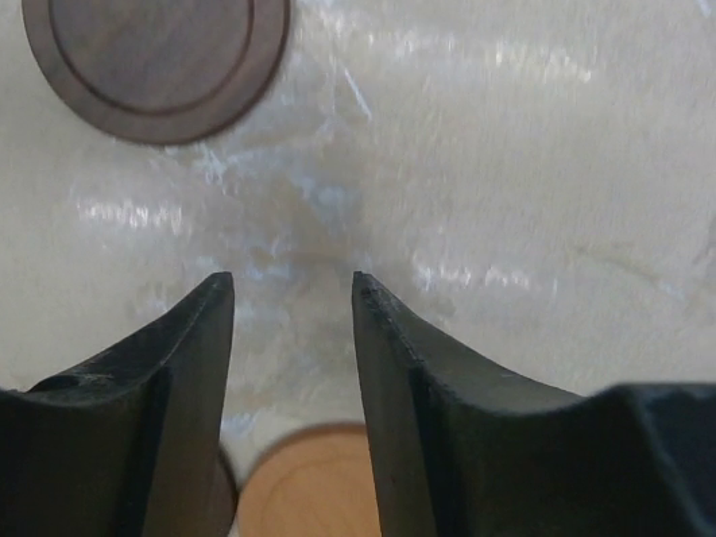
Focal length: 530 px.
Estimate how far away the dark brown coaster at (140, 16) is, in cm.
18.3
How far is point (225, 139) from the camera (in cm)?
18.9
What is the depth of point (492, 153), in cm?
18.5
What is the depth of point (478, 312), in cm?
19.9
